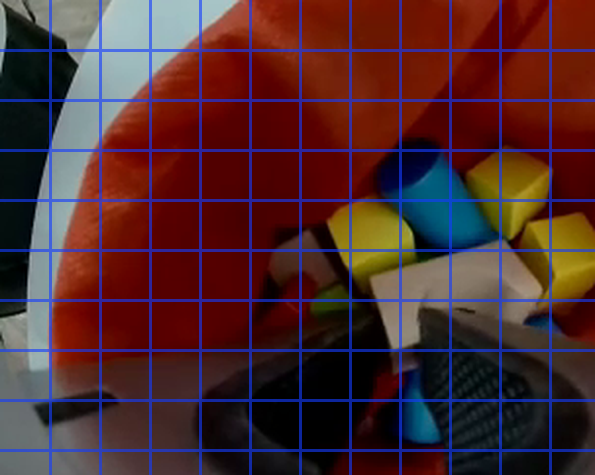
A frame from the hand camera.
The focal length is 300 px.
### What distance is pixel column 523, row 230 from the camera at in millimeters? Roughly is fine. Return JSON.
{"value_mm": 116}

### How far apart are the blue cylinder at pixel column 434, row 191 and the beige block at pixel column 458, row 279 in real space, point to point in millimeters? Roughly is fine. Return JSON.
{"value_mm": 41}

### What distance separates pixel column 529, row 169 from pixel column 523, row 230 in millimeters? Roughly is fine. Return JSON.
{"value_mm": 32}

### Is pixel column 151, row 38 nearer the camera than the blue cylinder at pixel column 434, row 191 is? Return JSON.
{"value": false}

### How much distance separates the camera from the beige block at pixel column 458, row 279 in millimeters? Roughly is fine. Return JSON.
{"value_mm": 113}

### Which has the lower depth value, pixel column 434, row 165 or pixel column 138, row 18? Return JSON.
{"value": "pixel column 434, row 165"}

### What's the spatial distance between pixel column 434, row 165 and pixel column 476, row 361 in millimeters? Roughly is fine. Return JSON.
{"value_mm": 67}

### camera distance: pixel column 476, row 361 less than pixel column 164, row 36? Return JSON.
{"value": true}

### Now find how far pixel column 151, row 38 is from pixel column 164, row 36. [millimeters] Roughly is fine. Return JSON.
{"value_mm": 16}

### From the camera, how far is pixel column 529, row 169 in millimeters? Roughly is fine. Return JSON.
{"value_mm": 100}

